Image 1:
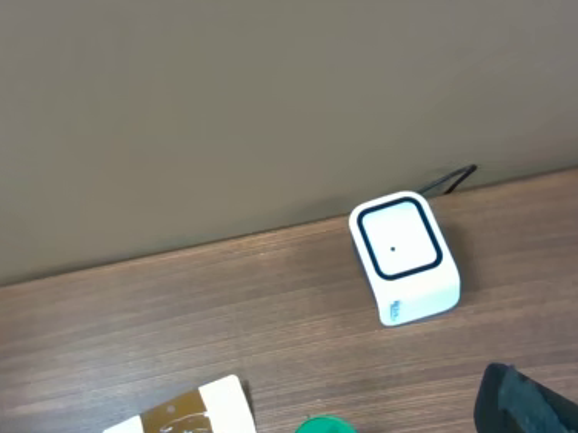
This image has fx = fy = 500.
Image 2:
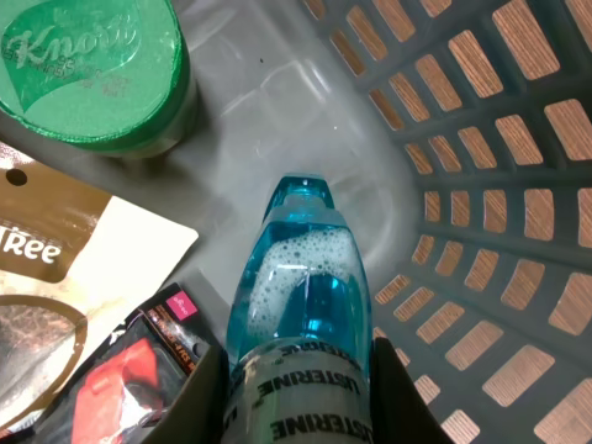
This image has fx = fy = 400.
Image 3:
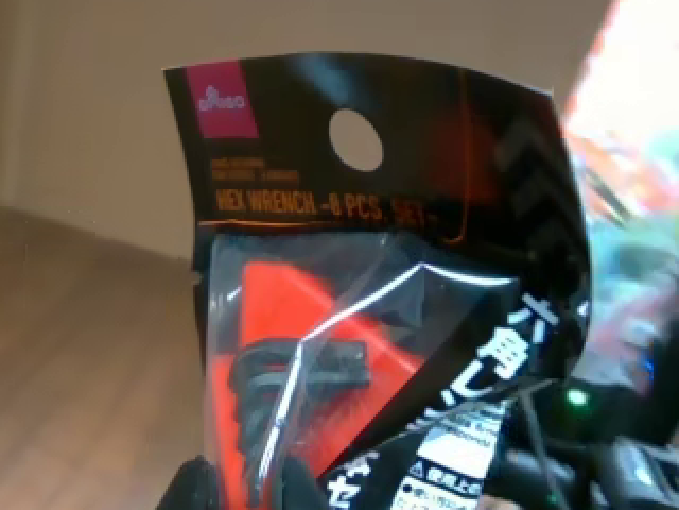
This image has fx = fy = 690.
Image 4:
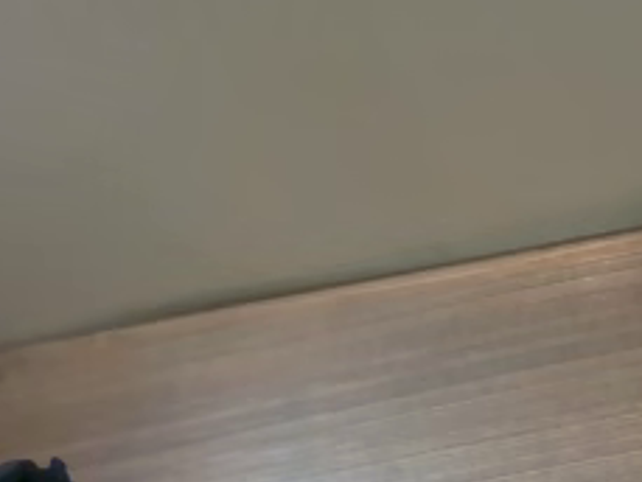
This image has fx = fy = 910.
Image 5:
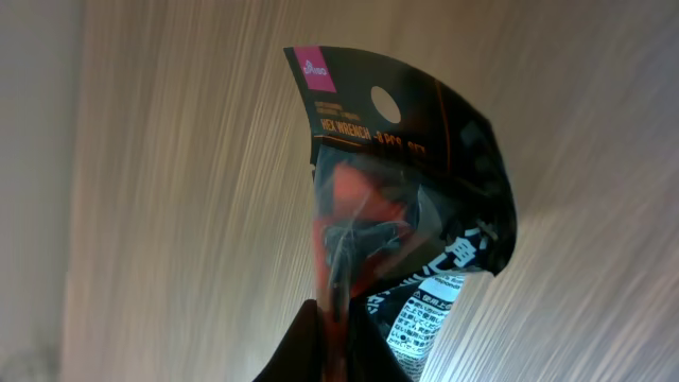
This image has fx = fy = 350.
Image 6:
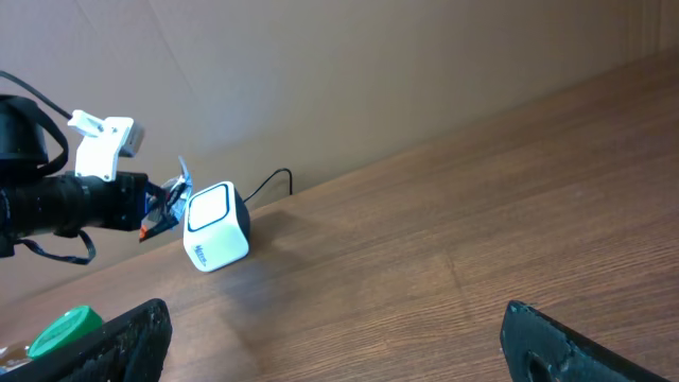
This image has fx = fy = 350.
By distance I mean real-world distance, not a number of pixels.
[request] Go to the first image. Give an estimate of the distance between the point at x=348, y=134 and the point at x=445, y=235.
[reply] The vector from the point at x=348, y=134 to the point at x=445, y=235 has a length of 18 centimeters.
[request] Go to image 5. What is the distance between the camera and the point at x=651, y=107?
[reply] The range from the camera to the point at x=651, y=107 is 13 centimeters.
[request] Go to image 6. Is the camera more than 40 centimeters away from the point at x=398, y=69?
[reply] Yes
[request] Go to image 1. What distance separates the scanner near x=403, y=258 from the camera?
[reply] The distance from the camera to the scanner near x=403, y=258 is 55 centimeters.
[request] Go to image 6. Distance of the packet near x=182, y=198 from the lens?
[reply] The packet near x=182, y=198 sits 48 centimeters from the camera.
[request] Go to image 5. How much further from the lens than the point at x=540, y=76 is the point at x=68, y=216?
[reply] With the point at x=540, y=76 set to zero depth, the point at x=68, y=216 sits at 23 centimeters.
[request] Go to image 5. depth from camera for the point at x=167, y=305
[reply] Measured from the camera, the point at x=167, y=305 is 29 centimeters away.
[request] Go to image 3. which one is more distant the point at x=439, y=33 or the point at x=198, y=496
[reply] Comparing the point at x=439, y=33 with the point at x=198, y=496, the object at greater depth is the point at x=439, y=33.
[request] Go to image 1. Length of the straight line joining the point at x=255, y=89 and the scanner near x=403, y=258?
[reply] The distance separating the point at x=255, y=89 and the scanner near x=403, y=258 is roughly 24 centimeters.
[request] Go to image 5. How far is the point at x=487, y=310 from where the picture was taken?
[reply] The camera sees the point at x=487, y=310 at a depth of 16 centimeters.
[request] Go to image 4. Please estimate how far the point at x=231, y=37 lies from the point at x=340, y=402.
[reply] In the real scene, the point at x=231, y=37 and the point at x=340, y=402 are separated by 28 centimeters, point to point.
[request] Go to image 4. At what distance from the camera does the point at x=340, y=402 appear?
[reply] The point at x=340, y=402 lies at roughly 68 centimeters from the camera.
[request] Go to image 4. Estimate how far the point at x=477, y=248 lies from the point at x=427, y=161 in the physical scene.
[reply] As the crow flies, the point at x=427, y=161 to the point at x=477, y=248 is 11 centimeters.
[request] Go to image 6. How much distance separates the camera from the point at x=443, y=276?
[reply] Seen from the camera, the point at x=443, y=276 lies at a depth of 33 centimeters.
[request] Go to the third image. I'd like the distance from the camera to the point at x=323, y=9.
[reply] The range from the camera to the point at x=323, y=9 is 90 centimeters.
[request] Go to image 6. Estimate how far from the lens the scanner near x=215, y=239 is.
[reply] The distance from the camera to the scanner near x=215, y=239 is 50 centimeters.
